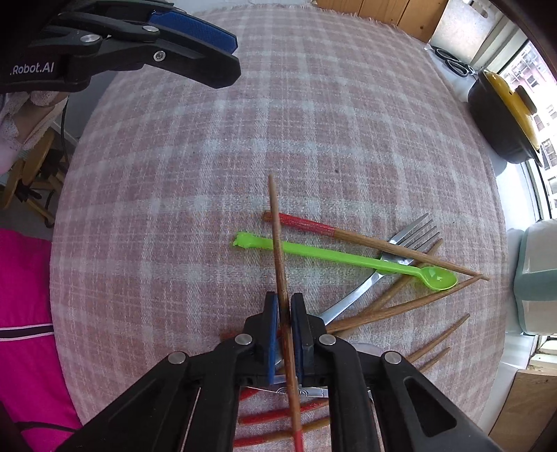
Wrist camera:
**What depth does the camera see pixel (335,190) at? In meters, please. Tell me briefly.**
The estimated depth of pixel (335,190) from the camera is 0.156 meters.

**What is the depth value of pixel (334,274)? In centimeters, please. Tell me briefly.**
Looking through the camera, pixel (334,274) is about 14.6 centimeters away.

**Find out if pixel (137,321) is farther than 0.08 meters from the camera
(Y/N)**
Y

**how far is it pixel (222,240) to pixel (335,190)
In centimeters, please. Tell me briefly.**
Pixel (222,240) and pixel (335,190) sit about 9.1 centimeters from each other.

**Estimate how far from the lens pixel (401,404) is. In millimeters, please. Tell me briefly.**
Pixel (401,404) is at a depth of 41 millimeters.

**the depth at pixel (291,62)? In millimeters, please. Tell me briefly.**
The depth of pixel (291,62) is 181 millimeters.

